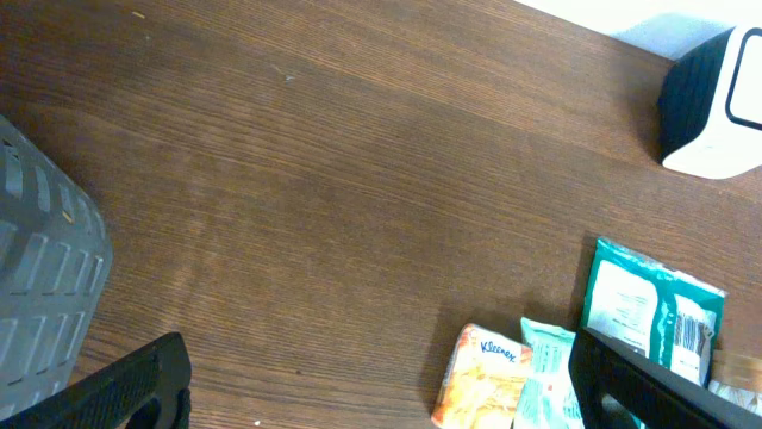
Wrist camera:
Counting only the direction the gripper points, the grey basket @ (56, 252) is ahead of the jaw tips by 0.09 metres.
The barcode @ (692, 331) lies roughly 0.38 metres from the fingertips.
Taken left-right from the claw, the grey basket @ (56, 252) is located 0.16 metres left.
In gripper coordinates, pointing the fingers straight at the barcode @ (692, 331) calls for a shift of 0.28 metres right and 0.17 metres down.
